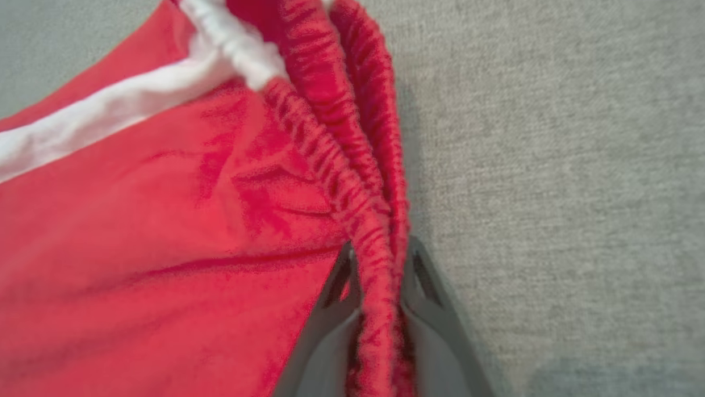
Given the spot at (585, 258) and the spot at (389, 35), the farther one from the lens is the spot at (389, 35).
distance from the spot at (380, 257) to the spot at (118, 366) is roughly 91mm
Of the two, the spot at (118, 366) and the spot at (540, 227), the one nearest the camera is the spot at (540, 227).
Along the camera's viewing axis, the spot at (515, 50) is 105mm out.
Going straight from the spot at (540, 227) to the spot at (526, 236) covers 4mm.
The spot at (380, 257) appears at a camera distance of 87mm.
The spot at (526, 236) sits 90mm from the camera.
